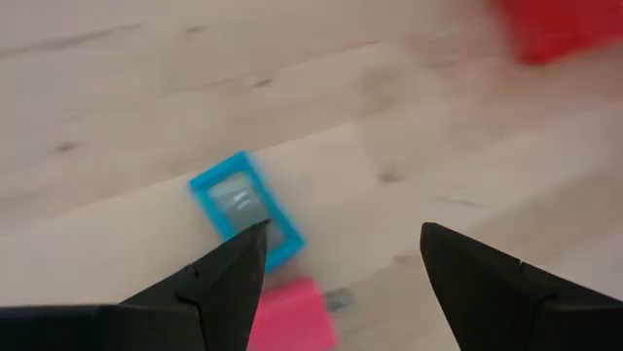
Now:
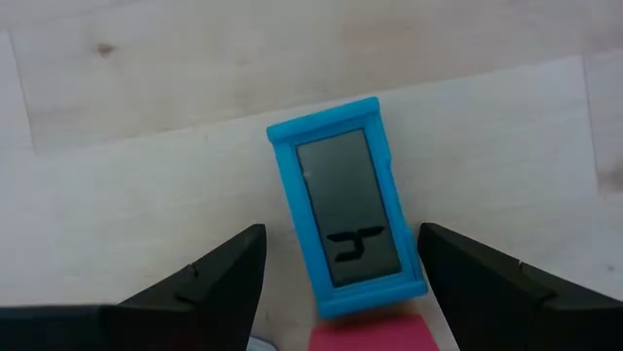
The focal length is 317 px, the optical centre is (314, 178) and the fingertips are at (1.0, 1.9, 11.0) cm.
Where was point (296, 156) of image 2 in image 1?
[209, 196]
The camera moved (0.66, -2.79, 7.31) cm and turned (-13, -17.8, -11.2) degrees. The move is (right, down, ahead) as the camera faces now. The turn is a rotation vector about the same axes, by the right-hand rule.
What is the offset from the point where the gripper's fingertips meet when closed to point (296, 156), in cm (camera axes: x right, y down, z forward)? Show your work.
Same point in image 1: (209, 196)
Lens distortion: small
With the camera's turn undone = (209, 196) rotated by (13, 17.8, 11.2) degrees = (316, 114)
Shift in y = 114 - 156 = -42 px
Pixels from centre = 114 - 178 = -64 px
Depth = (focal length × move down - pixels from centre × move ahead) / shift = (317 × (-2.79) - (-64) × 7.31) / (-42) = (-884.43 - (-467.84)) / (-42) = -416.59 / (-42) = 9.9 cm
Right of the camera = (x - centre x) × depth / focal length = (296 - 314) × 9.9 / 317 = -0.6 cm
Down from the camera = (y - centre y) × depth / focal length = (156 - 178) × 9.9 / 317 = -0.7 cm
From the fingertips = (right, down, depth) - fingertips = (-0.6, -0.7, 9.9) - (1.0, 1.9, 11.0) = (-1.6, -2.6, -1.1) cm
If I closed now, would that point be between the fingertips? no
